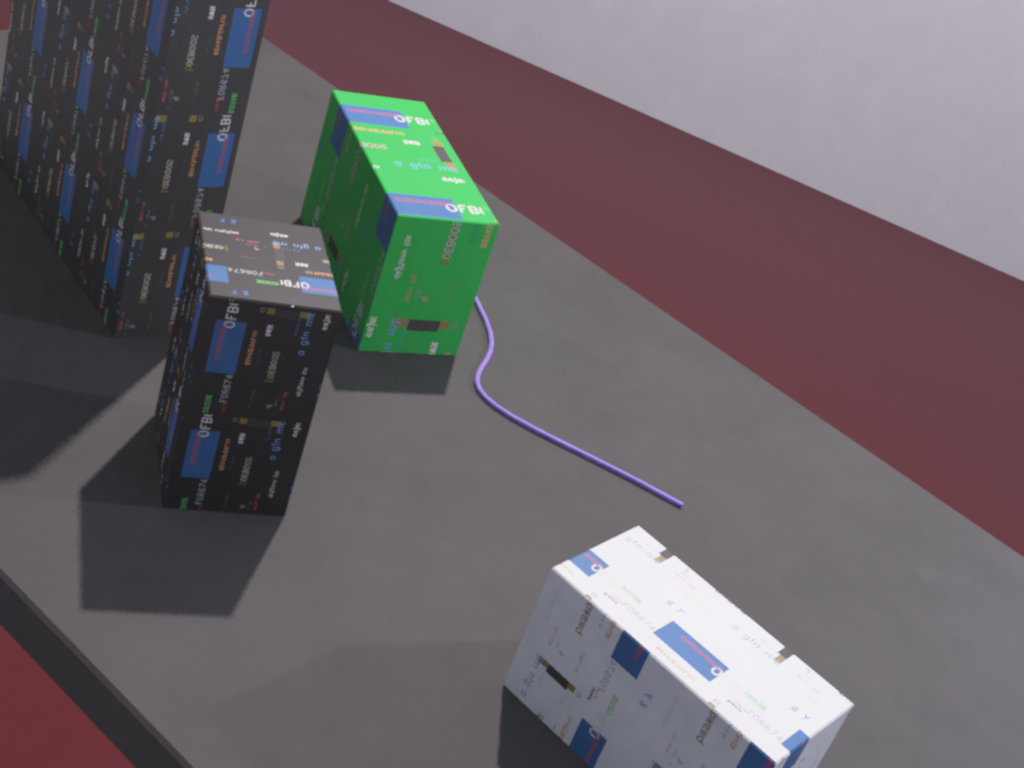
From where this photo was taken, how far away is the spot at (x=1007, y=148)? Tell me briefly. Approximately 366.8 cm.
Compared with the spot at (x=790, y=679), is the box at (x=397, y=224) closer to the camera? No.
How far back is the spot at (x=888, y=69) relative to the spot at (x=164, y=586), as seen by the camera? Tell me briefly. Roughly 298.5 cm.
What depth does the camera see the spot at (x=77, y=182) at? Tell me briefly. Estimated at 86.7 cm.
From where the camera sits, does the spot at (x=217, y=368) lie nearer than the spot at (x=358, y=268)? Yes.
